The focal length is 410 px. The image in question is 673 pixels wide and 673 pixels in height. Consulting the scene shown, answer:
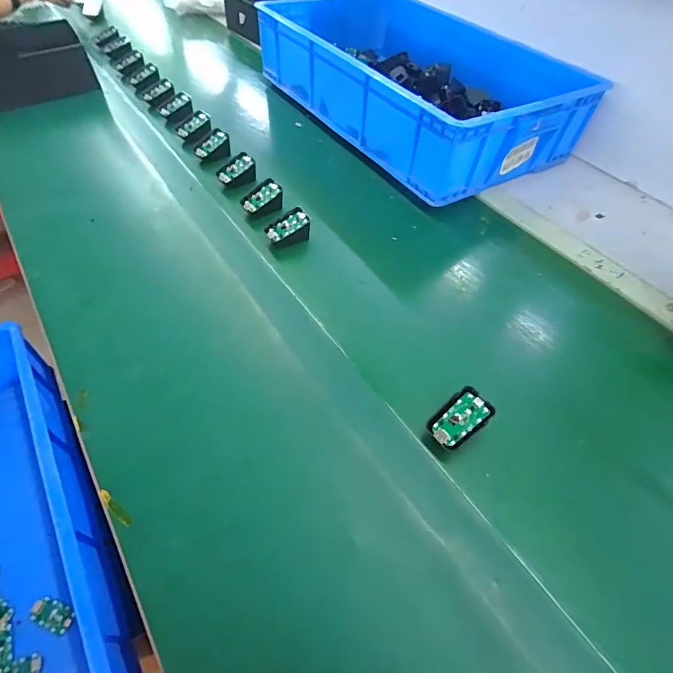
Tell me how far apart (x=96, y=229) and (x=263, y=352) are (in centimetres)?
35.7

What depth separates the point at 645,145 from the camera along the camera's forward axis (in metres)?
0.774

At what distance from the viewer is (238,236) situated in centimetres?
64.9

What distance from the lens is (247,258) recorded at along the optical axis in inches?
24.23

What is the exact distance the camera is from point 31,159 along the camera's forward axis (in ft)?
2.530

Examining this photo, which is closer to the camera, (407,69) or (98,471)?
(98,471)

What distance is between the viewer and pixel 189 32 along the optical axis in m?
1.352

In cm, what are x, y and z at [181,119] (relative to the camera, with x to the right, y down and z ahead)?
(-31.8, -44.3, 83.5)

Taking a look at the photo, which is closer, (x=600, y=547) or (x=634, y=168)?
(x=600, y=547)

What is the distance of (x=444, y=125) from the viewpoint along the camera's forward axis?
1.985ft

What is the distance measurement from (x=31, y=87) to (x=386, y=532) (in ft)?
3.649

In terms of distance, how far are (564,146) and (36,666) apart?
1.211 meters

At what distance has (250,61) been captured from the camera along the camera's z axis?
123.3 centimetres

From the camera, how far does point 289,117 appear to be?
2.961 feet

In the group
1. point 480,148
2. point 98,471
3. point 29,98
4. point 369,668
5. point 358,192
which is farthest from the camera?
point 29,98

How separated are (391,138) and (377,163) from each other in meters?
0.062

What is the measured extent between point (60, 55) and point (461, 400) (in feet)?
3.590

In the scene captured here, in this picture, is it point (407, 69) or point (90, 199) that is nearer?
point (90, 199)

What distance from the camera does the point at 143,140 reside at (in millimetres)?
814

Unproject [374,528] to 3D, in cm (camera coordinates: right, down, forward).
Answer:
(3.7, 18.7, 39.7)

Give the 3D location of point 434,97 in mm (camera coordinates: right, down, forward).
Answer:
(213, -522, 891)

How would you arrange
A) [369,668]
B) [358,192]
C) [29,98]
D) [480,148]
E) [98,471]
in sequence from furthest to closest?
[29,98] → [358,192] → [480,148] → [98,471] → [369,668]

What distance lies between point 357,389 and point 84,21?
1481 millimetres
